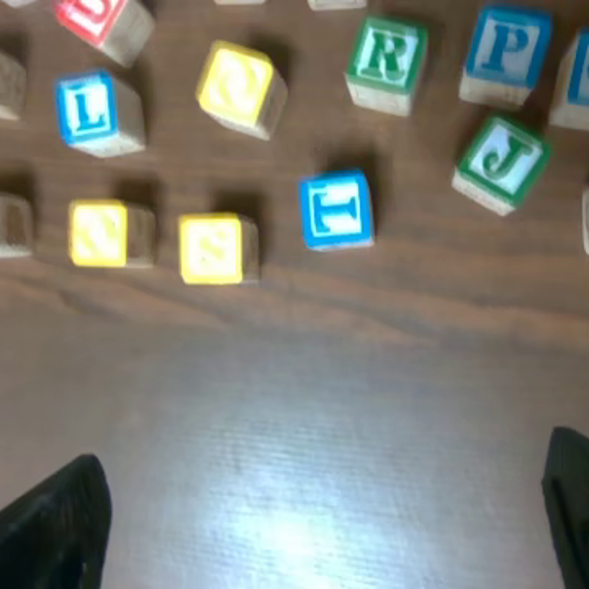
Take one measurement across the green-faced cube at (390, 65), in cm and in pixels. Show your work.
Physical size ≈ 3.1 cm
Edges: (353, 56), (421, 73)
Size in the image = √((421 - 353)² + (73 - 56)²) = 70 px
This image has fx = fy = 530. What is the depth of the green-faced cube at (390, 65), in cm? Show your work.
Distance from the camera = focal length · physical size / size in the image = 530 · 3.1 / 70 = 23.5 cm
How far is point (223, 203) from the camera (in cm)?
28.2
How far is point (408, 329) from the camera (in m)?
0.265
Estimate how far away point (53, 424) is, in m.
0.305
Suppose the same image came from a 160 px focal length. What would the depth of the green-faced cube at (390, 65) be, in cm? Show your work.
Distance from the camera = focal length · physical size / size in the image = 160 · 3.1 / 70 = 7.1 cm
